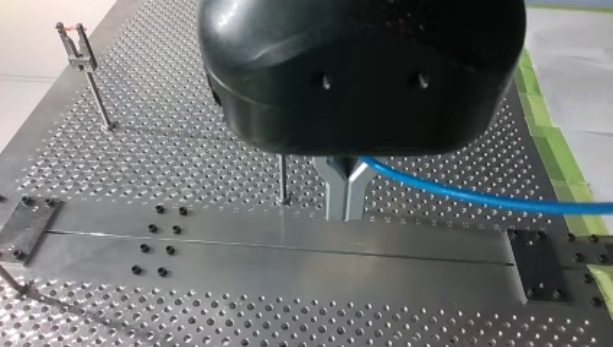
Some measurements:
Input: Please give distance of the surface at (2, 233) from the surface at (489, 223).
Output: 24.1 inches.
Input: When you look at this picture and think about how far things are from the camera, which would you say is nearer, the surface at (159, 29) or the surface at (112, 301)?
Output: The surface at (112, 301).
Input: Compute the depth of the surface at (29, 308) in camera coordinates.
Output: 18.9 inches.
